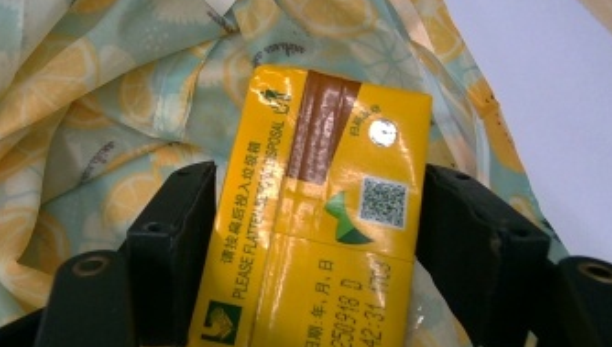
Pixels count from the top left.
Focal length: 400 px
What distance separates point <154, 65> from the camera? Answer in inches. 6.4 in
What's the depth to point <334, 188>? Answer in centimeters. 8.0 cm
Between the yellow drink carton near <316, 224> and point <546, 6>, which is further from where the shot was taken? point <546, 6>
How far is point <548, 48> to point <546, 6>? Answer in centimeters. 2.8 cm
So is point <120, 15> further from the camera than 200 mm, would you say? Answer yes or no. no
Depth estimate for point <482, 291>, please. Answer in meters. 0.072 m
